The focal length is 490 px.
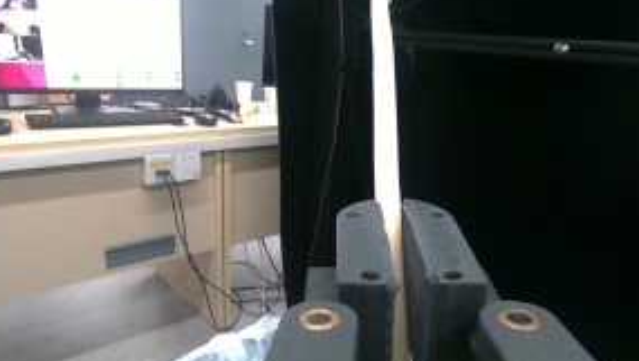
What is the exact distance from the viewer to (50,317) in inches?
69.43

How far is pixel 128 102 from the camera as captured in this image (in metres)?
1.733

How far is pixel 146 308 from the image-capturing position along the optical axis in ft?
6.124

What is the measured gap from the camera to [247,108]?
1886mm

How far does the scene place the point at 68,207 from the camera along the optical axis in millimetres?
1321

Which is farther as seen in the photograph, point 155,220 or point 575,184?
point 155,220

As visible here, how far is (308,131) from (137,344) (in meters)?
0.945

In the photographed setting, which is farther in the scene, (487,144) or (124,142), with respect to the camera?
(124,142)

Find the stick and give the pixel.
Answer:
[382,93]

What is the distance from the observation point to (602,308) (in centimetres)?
99.9

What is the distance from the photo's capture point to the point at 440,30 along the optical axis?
1.262 meters

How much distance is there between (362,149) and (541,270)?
581 mm

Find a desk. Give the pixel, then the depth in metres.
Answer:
(32,169), 1.244 metres

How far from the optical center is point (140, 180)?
1.427m

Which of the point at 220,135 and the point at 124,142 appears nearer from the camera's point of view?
the point at 124,142

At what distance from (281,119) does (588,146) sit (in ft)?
2.473

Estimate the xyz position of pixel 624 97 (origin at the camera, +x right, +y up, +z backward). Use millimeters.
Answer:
(595, 162, -931)

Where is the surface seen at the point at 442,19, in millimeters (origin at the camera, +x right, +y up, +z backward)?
(315, 409, -1255)

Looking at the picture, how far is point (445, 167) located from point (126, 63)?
1.100m
